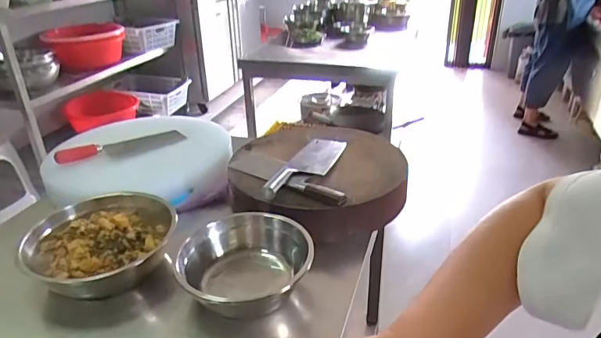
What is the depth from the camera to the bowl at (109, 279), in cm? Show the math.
Opposite edges: (19, 269), (177, 216)
Physical size across the view: about 31.8 cm
Size in the image = sqrt((177 - 19)^2 + (269 - 216)^2) = 167 px
Focal length: about 450 px
Depth = focal length * physical size / size in the image = 450 * 31.8 / 167 = 85.7 cm
